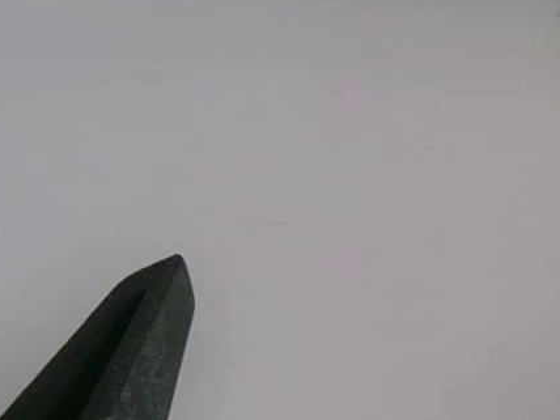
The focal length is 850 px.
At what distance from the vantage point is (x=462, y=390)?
0.299m

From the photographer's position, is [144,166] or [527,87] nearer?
[144,166]

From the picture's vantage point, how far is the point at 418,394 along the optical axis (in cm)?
29.7

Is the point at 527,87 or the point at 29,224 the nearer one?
the point at 29,224

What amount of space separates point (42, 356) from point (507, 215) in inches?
7.00

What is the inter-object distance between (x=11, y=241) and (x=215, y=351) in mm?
79

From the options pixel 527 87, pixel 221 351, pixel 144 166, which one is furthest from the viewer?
pixel 527 87

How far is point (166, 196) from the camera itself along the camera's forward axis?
0.321 meters

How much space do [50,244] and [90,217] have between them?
1.6cm

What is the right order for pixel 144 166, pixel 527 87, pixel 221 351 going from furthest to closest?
pixel 527 87
pixel 144 166
pixel 221 351

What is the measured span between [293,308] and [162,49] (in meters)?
0.114

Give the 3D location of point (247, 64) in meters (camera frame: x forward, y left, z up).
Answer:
(0.346, 0.011, 0.056)

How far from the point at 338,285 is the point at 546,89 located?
0.130m

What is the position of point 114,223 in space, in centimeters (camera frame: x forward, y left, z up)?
(31.5, 5.7, -0.6)

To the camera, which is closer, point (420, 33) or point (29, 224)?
point (29, 224)

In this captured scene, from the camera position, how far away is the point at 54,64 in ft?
1.111

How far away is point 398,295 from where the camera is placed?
0.312 m

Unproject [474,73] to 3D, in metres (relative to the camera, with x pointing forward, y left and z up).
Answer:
(0.355, -0.082, 0.057)

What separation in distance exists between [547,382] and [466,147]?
0.101m

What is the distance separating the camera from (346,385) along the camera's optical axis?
29.7cm

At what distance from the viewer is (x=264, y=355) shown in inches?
11.78

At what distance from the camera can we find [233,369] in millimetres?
296

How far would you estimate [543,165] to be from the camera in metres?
0.340
